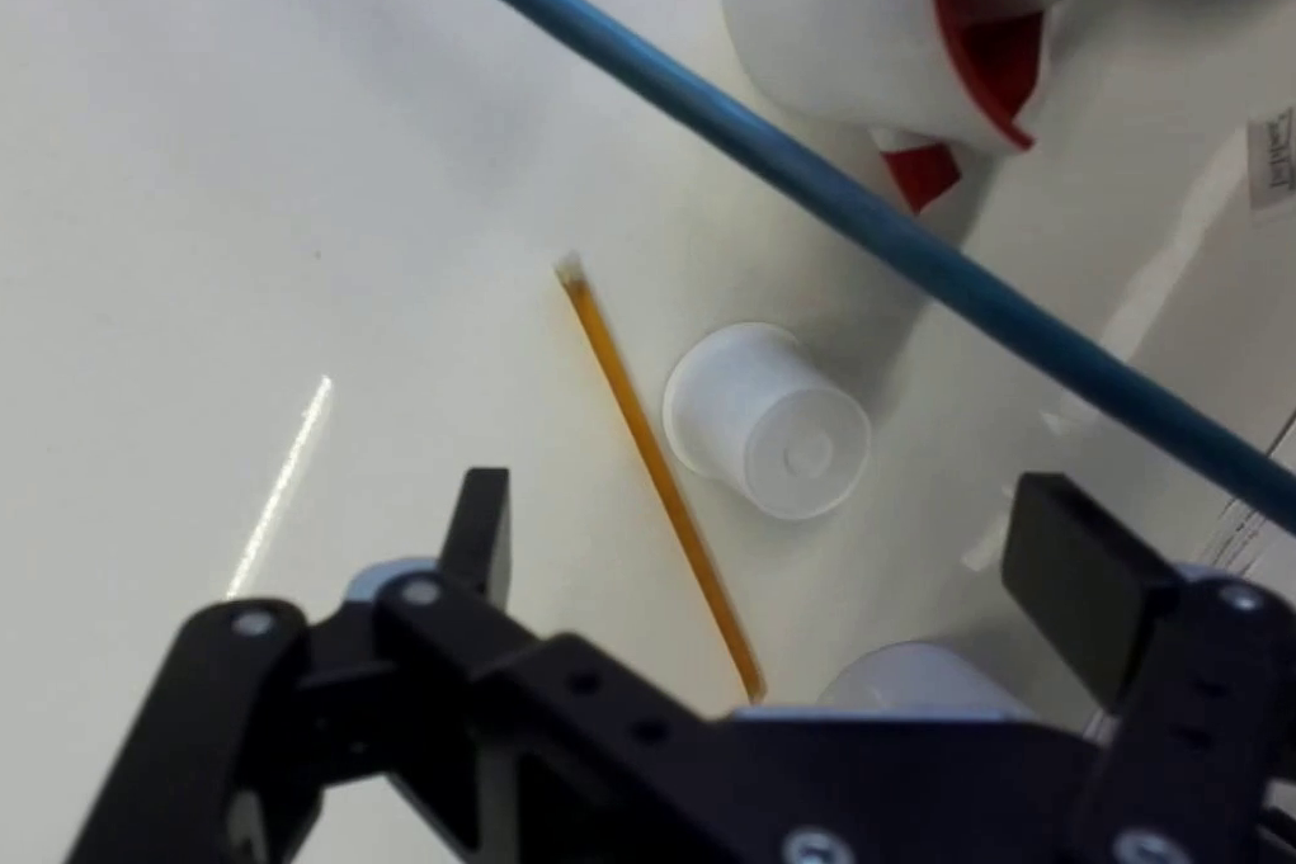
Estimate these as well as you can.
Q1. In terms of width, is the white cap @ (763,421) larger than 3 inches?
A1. No

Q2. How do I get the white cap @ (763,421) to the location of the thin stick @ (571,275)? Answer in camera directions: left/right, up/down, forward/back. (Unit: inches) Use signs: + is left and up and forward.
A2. [1.9, 1.6, 0.9]

